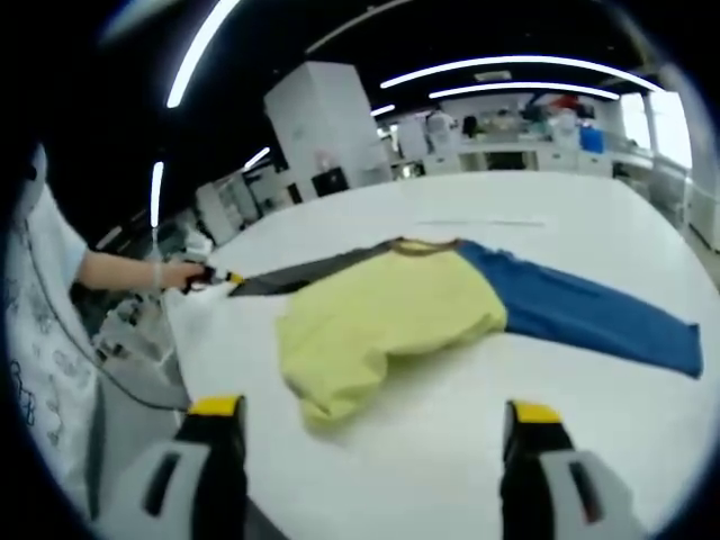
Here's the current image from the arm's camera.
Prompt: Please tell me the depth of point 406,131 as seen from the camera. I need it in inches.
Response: 80 in

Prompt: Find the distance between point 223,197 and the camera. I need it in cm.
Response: 485 cm

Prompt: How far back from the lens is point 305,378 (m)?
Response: 0.22 m

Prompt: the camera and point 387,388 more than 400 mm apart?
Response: No

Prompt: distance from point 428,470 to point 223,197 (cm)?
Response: 662 cm

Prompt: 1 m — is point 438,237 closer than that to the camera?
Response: Yes

